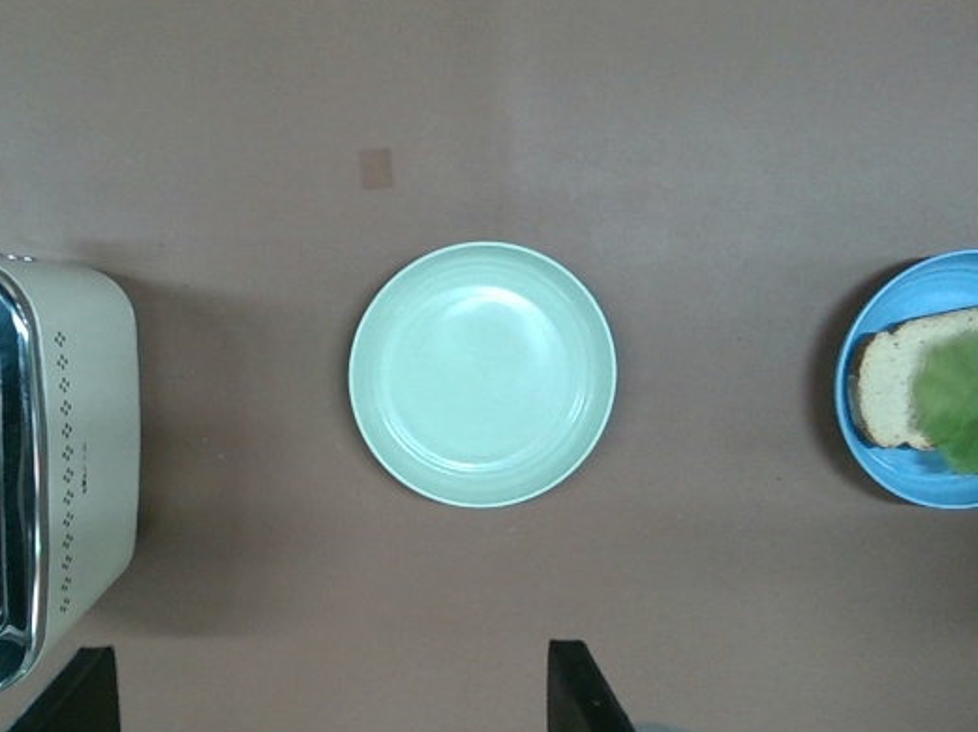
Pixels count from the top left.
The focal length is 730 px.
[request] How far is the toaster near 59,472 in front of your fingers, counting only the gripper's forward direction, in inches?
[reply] 9.6
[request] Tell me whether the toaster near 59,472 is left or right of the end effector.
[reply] left
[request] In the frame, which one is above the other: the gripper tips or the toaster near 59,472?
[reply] the toaster near 59,472
